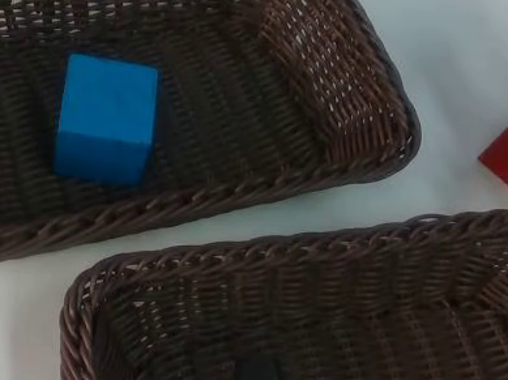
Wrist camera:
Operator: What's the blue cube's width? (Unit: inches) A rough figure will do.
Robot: ~2 in
